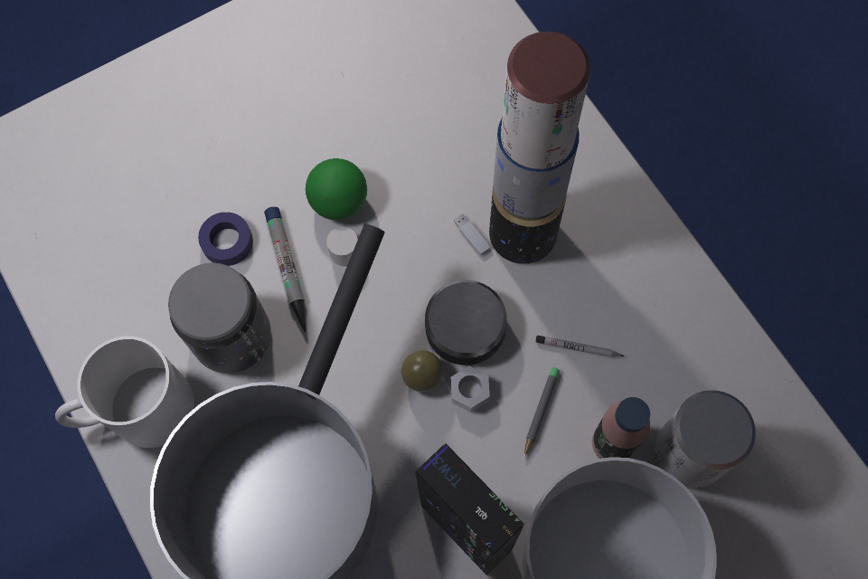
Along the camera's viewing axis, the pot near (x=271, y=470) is 106.5 cm out.
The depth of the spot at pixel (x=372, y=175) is 118.2 cm.
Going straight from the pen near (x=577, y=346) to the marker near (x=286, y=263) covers 32.1 cm.
